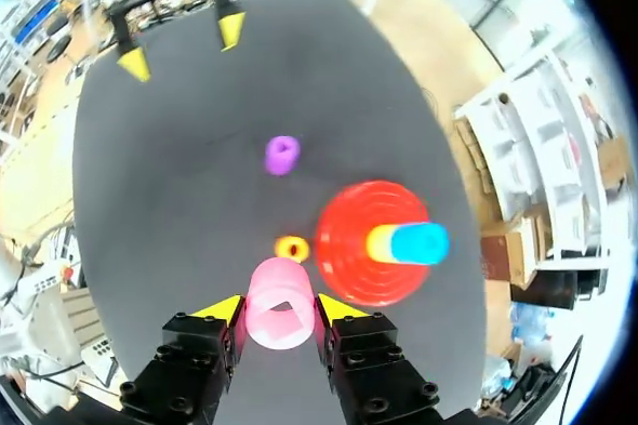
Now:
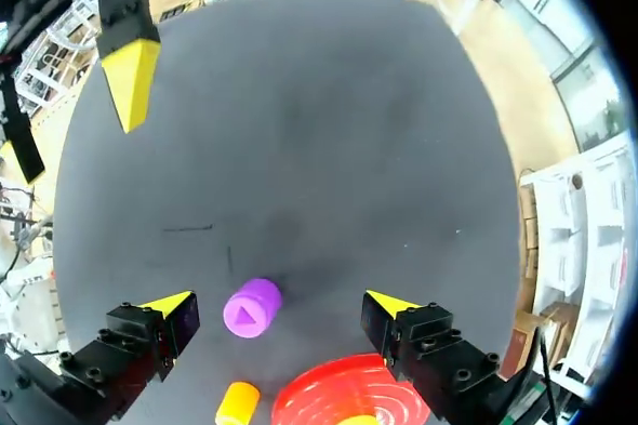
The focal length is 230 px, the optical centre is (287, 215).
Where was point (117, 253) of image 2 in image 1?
[159, 181]
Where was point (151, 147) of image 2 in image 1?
[179, 104]
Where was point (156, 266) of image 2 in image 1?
[200, 171]
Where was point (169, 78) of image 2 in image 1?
[177, 65]
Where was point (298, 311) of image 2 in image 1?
[307, 163]
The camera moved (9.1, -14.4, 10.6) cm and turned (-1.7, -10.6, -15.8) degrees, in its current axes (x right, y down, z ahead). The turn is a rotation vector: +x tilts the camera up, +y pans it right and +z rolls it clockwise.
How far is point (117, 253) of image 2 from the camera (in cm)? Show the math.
Match in image 1: (159, 181)
Lens distortion: too large to triangulate
Estimated depth ≈ 21.0 cm
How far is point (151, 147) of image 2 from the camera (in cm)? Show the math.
Match in image 1: (179, 104)
Lens distortion: too large to triangulate
Estimated depth ≈ 21.4 cm
